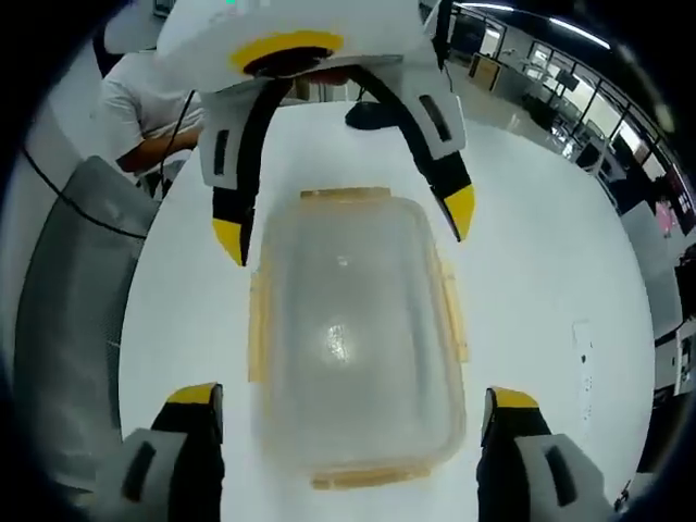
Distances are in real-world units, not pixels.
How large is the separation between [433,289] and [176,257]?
0.942ft

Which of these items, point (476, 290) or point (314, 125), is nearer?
point (476, 290)

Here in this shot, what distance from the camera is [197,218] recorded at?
0.785 feet

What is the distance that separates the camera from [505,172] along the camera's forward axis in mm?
295

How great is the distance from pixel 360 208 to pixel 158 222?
28.8 centimetres

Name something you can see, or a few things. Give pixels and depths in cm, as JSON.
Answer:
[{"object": "yellow latches", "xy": [449, 308], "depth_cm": 19.9}]

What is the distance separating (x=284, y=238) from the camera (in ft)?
0.74

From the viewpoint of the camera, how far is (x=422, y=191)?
0.26 meters

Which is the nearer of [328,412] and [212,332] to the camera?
[328,412]

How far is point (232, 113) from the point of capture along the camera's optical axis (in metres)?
0.07

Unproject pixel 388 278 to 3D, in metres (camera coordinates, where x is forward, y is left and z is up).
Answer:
(0.212, -0.037, -0.002)

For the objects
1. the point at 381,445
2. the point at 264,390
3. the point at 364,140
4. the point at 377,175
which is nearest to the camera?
the point at 381,445

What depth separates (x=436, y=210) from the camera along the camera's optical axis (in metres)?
0.25

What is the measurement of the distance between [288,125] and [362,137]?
135 millimetres

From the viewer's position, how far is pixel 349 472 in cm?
12.9

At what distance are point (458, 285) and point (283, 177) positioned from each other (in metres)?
0.24

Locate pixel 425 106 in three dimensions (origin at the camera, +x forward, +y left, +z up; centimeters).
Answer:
(7.7, -3.4, 7.7)

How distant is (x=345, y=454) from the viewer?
0.14 m
